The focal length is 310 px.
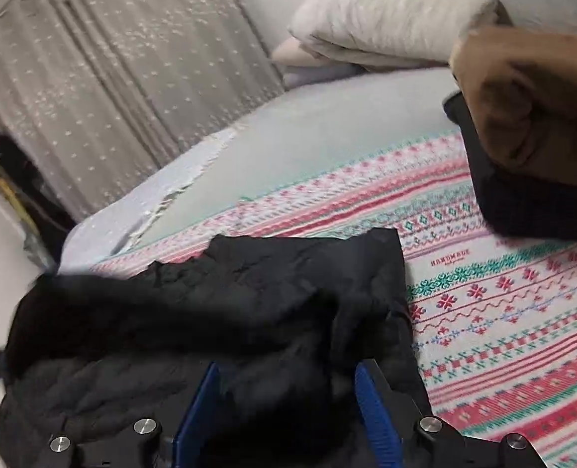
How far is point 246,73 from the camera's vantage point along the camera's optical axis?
2.37 m

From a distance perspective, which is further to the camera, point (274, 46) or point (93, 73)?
point (274, 46)

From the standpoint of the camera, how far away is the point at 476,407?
0.486ft

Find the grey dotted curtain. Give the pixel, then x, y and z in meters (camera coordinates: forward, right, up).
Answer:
(129,88), at (1.969, -1.205, 1.185)

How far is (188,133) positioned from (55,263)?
4.724 feet

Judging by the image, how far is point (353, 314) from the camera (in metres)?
0.19

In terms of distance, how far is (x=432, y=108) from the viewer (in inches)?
24.68

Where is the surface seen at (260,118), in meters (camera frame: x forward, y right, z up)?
(1.281, -0.118, 0.508)

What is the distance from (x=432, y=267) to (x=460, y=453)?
0.23 metres

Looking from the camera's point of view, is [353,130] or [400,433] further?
[353,130]

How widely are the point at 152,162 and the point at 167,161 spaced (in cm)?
12.5

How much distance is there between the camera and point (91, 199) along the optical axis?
6.646 feet

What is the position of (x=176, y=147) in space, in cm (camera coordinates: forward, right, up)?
(227.8, -87.3, 71.5)

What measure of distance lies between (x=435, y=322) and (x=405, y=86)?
0.87 m

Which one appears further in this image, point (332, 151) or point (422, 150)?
point (332, 151)

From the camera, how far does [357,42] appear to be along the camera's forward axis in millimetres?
1080

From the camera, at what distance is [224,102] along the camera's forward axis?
2.36m

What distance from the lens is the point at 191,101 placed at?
2233 mm
